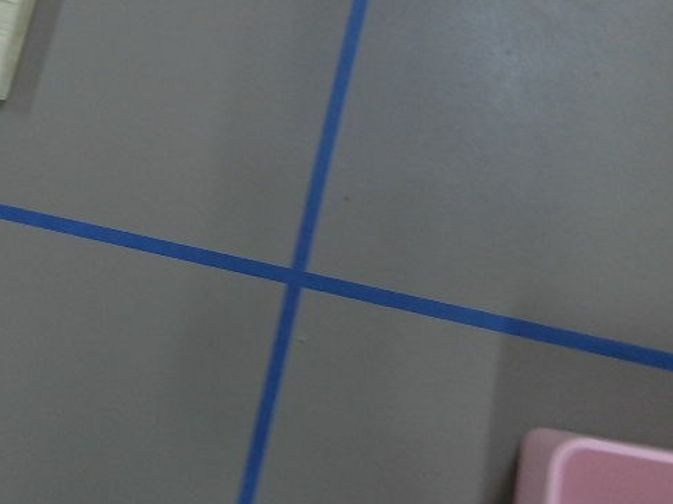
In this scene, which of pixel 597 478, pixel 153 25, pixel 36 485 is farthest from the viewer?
pixel 153 25

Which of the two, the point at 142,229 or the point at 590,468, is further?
the point at 142,229

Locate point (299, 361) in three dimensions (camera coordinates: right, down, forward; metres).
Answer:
(-0.024, 0.070, 0.407)

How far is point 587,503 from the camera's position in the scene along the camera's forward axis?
0.383 m

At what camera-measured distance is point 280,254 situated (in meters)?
0.416

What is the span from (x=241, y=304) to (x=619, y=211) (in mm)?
242

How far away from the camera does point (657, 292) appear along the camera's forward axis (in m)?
0.398

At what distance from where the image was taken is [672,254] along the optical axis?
1.313 feet

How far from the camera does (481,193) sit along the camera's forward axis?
16.22 inches

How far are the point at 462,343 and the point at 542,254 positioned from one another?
0.243 feet

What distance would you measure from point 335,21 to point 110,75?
158 millimetres

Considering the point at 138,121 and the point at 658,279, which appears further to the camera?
the point at 138,121

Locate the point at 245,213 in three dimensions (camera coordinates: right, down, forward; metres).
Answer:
(-0.060, -0.026, 0.421)

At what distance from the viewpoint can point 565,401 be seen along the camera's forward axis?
1.292ft

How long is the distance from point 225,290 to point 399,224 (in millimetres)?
120

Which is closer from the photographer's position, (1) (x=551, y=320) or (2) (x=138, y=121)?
(1) (x=551, y=320)

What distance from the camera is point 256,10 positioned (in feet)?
1.430

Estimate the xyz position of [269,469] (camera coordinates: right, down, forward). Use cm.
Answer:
(-4.3, 13.8, 40.1)

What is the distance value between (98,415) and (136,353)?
4.8 centimetres

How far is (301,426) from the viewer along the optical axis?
1.321 feet

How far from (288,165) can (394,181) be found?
70 millimetres

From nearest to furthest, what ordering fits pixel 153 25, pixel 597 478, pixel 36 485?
pixel 597 478, pixel 36 485, pixel 153 25

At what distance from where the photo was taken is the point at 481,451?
0.393 metres
